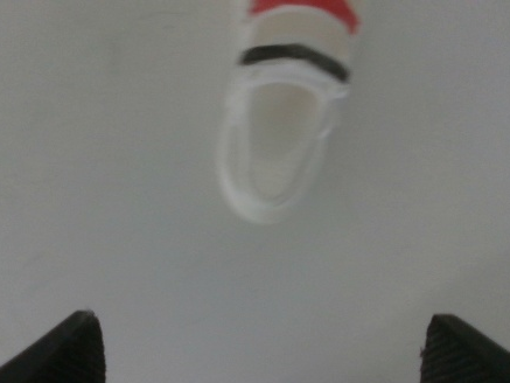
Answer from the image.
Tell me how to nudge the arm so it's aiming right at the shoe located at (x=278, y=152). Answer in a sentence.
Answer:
The move is 0.4 inches right and 0.6 inches up.
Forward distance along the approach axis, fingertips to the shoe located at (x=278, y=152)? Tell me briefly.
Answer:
Looks like 4.8 inches.
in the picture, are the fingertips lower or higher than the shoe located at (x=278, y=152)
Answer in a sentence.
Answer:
In the picture, the fingertips appear lower than the shoe located at (x=278, y=152).
